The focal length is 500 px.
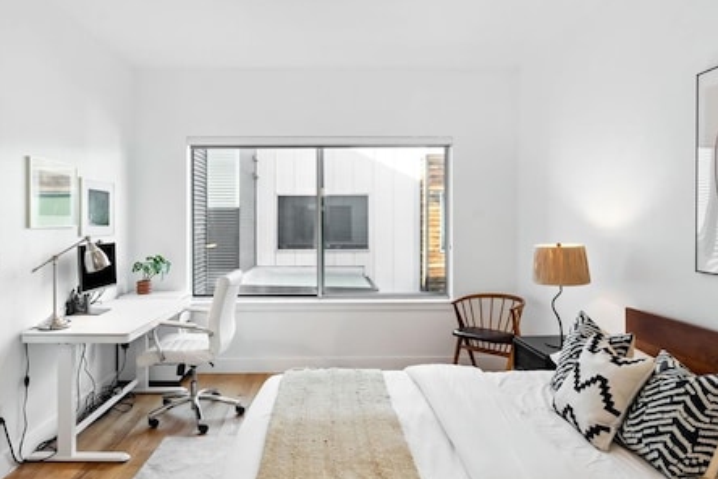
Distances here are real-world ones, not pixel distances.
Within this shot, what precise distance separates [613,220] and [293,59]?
2.67 metres

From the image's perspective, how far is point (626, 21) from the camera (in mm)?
2889

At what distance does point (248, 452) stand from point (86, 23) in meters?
3.04

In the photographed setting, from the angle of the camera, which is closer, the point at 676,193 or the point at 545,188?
the point at 676,193

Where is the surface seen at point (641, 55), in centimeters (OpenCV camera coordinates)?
(153, -100, 279)

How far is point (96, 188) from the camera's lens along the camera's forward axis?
3614mm

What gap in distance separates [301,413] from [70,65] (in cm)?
278

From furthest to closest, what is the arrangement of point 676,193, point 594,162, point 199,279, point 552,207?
1. point 199,279
2. point 552,207
3. point 594,162
4. point 676,193

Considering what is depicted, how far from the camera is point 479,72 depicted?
4491mm

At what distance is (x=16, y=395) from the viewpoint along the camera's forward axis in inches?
110

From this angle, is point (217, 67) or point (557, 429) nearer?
point (557, 429)

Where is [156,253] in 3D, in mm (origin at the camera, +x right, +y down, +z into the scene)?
(-1804, 119, 4389)

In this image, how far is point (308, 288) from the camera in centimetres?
482

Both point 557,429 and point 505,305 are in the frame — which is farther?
point 505,305

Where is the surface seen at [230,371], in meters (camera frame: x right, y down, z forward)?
(-1.14, 1.16, 4.47)

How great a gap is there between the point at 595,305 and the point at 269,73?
3.15 metres

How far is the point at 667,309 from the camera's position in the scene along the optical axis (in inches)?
103

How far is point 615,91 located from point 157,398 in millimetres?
3809

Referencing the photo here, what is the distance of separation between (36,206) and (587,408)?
301 cm

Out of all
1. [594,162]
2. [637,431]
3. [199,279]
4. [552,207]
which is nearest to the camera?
[637,431]

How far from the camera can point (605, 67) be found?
312 cm

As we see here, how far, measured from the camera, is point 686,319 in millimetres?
2496

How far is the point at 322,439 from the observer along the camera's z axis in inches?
76.6
